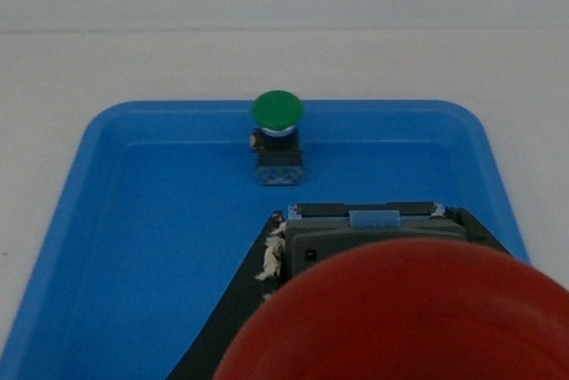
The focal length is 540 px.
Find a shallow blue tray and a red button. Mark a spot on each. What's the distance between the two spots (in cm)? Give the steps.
Shallow blue tray: pixel (54, 313), depth: about 34.3 cm
Red button: pixel (429, 330), depth: about 6.4 cm
Difference across the image: about 20.9 cm
Depth difference = 34.3 - 6.4 = 27.9 cm
Total distance = sqrt(difference across the image^2 + depth difference^2) = sqrt(20.9^2 + 27.9^2) = 34.9 cm
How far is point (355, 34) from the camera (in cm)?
59.8
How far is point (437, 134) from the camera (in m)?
0.47
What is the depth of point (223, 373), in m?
0.06
